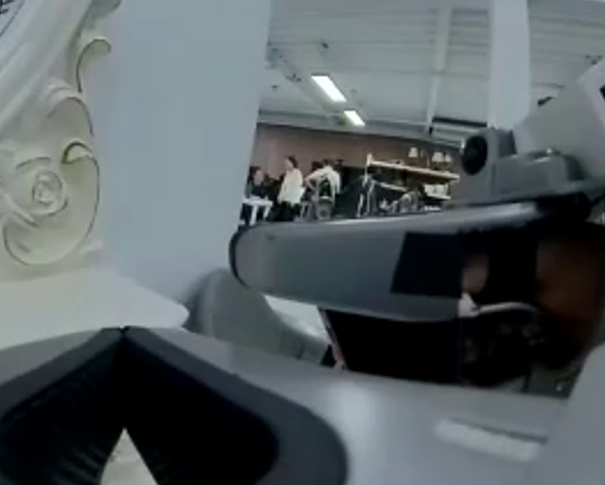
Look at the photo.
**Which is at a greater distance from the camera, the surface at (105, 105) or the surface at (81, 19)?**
surface at (105, 105)

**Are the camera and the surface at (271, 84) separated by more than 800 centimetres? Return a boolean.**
False

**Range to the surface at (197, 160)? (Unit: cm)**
56.8

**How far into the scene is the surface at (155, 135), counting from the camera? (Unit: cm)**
44.3

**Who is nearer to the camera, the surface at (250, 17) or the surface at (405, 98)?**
surface at (250, 17)

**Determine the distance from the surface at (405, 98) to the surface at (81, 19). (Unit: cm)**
480.0

